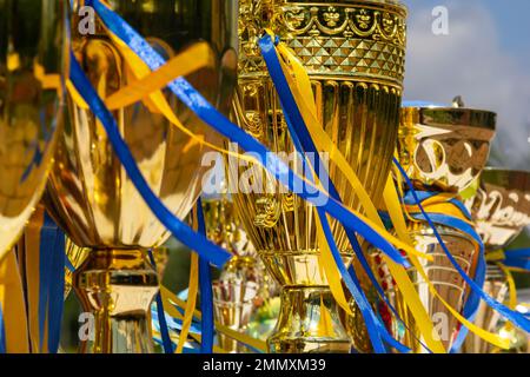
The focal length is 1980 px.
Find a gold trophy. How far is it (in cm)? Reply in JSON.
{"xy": [439, 170], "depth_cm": 195.8}
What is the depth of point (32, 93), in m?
1.140
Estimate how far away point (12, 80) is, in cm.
113.0
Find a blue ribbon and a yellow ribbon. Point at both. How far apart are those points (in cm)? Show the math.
Blue ribbon: pixel (323, 174), depth ≈ 148.9 cm
Yellow ribbon: pixel (364, 199), depth ≈ 146.5 cm
Offset across the image ≈ 3.5 cm
Depth offset = 148.9 − 146.5 = 2.4 cm
Total distance = √(offset across the image² + depth offset²) = √(3.5² + 2.4²) = 4.2 cm
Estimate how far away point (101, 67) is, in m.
1.251
